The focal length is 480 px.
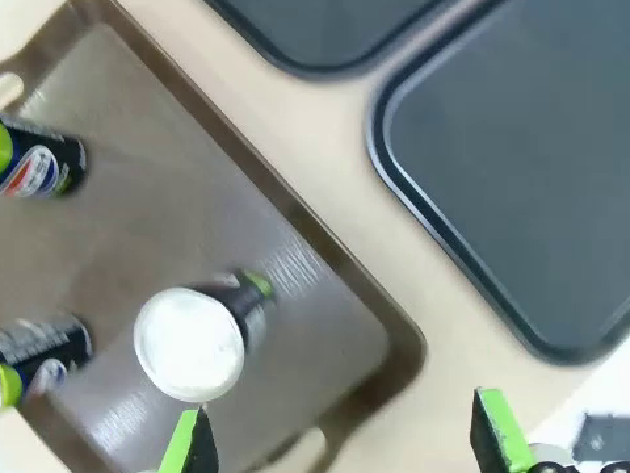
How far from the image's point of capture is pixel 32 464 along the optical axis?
0.347 meters

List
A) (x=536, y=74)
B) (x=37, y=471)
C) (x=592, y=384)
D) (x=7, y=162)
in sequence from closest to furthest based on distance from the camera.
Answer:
(x=7, y=162) < (x=536, y=74) < (x=37, y=471) < (x=592, y=384)

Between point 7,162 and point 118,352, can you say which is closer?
point 7,162

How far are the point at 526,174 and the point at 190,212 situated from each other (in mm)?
239

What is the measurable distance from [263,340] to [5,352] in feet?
0.571

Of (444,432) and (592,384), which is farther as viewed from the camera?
(592,384)

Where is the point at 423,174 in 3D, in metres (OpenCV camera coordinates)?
(0.074, -0.043, 0.318)

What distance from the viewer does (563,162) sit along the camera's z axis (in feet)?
1.023

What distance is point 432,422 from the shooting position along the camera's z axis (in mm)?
326

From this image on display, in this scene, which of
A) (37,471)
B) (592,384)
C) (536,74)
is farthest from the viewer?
(592,384)

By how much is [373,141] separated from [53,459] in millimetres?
378

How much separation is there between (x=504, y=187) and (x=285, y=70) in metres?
0.173

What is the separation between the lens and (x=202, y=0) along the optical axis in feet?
1.062

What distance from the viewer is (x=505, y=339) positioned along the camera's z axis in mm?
319

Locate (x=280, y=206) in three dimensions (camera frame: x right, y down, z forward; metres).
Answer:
(-0.024, -0.020, 0.323)

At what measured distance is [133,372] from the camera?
1.096ft

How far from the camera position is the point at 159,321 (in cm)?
20.7

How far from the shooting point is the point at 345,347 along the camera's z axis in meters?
0.325

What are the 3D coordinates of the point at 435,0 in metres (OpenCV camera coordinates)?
(0.087, -0.174, 0.313)

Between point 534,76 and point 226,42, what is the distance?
8.89 inches

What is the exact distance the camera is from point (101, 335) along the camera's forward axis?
0.334 metres

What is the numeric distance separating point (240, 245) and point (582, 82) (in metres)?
0.282

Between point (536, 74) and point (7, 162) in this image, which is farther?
point (536, 74)
